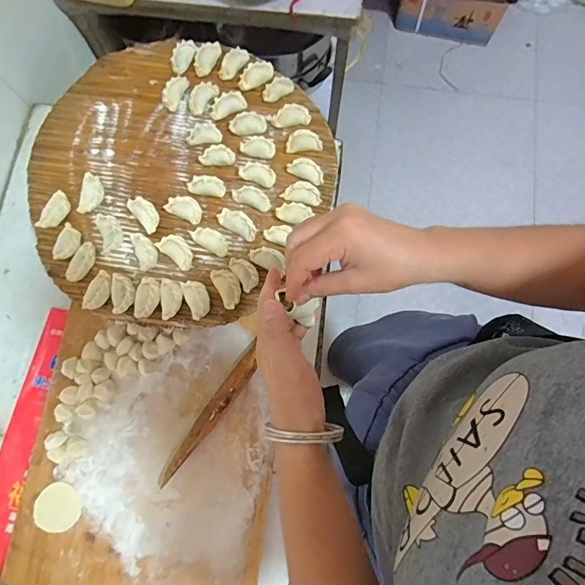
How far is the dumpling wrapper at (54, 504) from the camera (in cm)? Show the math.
Endpoints: (57, 481), (57, 533)
Real span ≈ 7.7 cm
Span in the image = 533 − 481 = 52 px
Focal length ≈ 400 px
Depth = focal length × real span / span in the image = 400 × 7.7 / 52 = 59.2 cm
